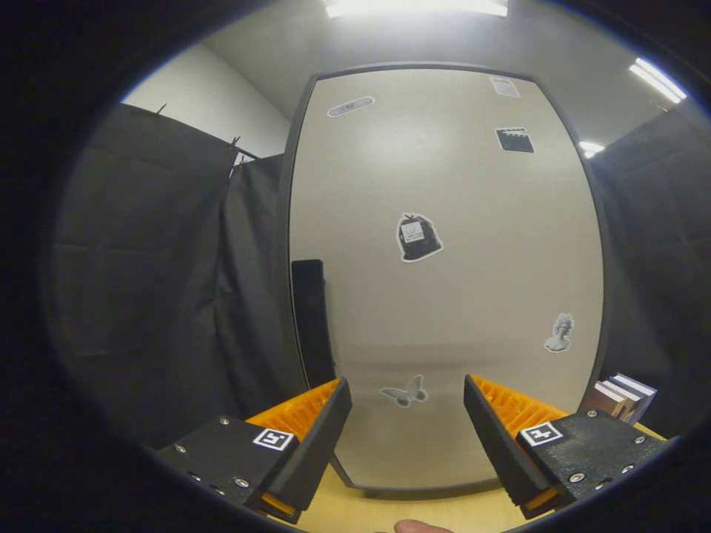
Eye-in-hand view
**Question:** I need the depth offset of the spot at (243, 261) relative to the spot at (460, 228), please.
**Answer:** 38.2 in.

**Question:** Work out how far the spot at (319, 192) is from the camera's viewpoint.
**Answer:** 9.8 in.

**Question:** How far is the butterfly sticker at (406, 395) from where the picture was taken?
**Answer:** 8.6 in.

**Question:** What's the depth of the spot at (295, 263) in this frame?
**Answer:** 8.3 in.

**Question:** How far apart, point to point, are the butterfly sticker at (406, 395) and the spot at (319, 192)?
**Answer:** 10.3 in.

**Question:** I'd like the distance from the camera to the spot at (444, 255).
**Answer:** 8.4 in.

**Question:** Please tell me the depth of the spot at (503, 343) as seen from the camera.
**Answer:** 7.7 in.

